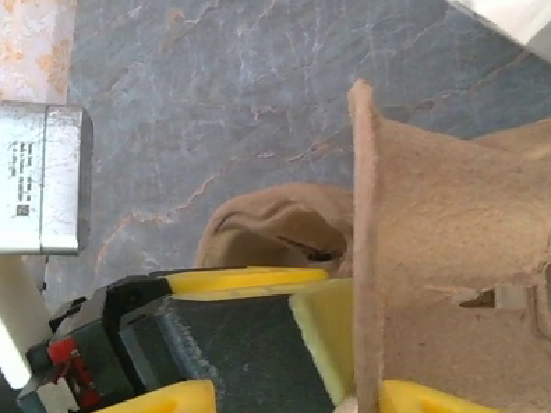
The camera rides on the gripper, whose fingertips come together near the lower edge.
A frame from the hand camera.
How far should the end effector advance along its axis to be level with the brown moulded-pulp cup carrier at x=458, y=235? Report lengths in cm. Leave out the unit. 4.1
Find the gripper displacement, left-right and up-down in the camera view, that aligns it with the brown moulded-pulp cup carrier at x=458, y=235. Report lengths in cm. 3.7 right / 1.0 up
